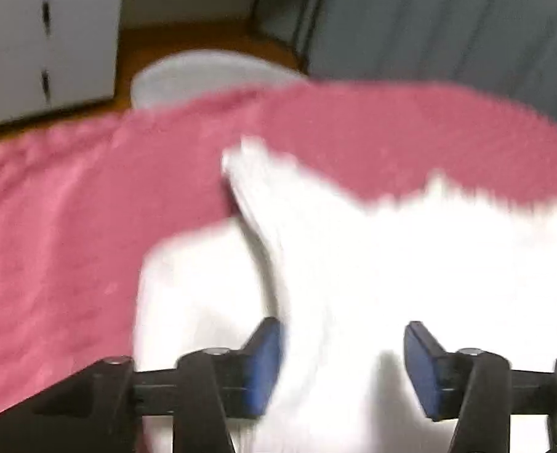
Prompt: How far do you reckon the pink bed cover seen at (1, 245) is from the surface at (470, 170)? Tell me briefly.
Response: Close to 309 mm.

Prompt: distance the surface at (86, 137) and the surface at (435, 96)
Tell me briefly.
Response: The distance is about 319 mm.

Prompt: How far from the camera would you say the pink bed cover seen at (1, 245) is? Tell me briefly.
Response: Maybe 184 mm.

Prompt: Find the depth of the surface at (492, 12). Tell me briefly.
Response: I'd estimate 997 mm.

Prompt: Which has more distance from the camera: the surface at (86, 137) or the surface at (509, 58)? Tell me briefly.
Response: The surface at (509, 58) is more distant.

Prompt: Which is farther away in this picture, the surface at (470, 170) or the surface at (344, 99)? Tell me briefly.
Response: I think the surface at (344, 99).

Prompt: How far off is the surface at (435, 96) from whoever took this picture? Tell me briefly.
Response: Maybe 418 mm.

